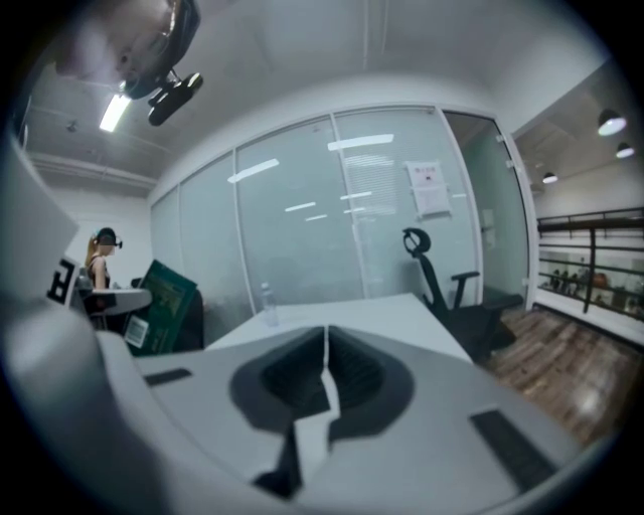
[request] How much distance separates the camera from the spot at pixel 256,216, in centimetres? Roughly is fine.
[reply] Approximately 134 centimetres.
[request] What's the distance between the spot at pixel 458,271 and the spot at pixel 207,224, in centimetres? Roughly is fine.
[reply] Approximately 258 centimetres.
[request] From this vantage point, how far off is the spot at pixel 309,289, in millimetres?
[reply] Approximately 1277 millimetres.
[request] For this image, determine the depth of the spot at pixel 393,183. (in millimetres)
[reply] Approximately 1113 millimetres.
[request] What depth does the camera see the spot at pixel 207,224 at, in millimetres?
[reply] Approximately 1472 millimetres.
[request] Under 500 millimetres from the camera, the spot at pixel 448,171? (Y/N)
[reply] N.
